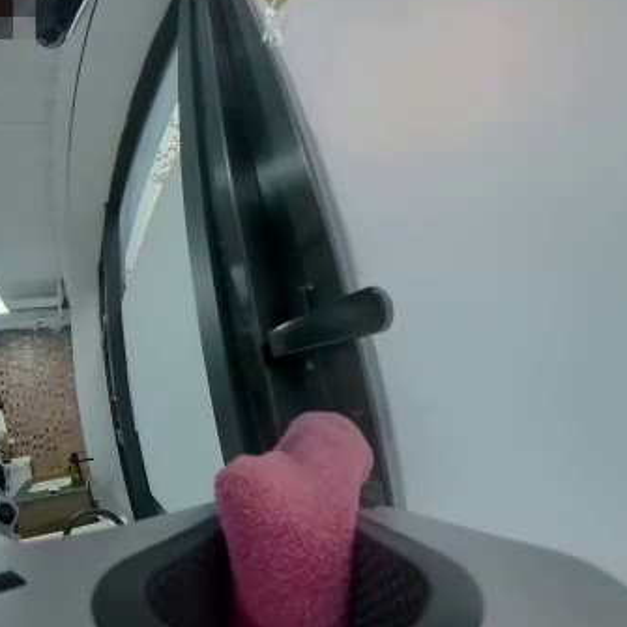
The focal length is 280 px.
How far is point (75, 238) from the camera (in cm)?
186.9
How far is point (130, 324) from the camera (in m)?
1.332
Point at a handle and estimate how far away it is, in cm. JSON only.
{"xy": [330, 322], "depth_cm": 16.0}
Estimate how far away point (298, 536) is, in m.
0.069
